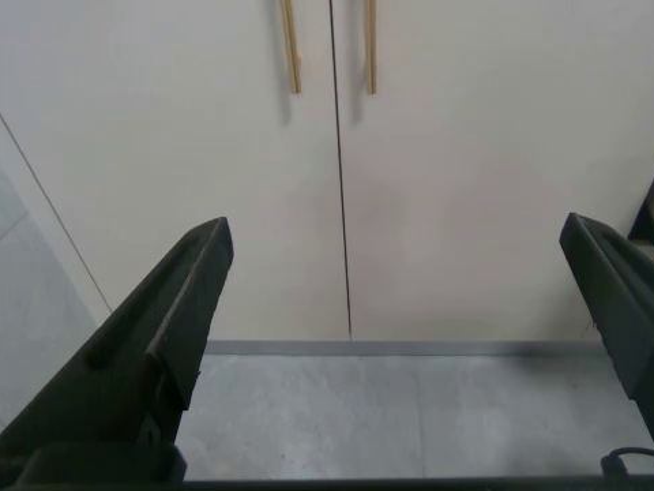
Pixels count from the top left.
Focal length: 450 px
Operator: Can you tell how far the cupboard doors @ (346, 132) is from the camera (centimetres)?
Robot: Approximately 53.7 cm
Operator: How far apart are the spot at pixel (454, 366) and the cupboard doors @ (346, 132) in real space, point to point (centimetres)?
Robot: Approximately 52.9 cm
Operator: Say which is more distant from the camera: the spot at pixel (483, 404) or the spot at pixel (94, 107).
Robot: The spot at pixel (483, 404)
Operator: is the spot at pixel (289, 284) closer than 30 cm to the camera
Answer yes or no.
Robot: No
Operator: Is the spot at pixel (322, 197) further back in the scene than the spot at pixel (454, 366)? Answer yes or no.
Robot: No
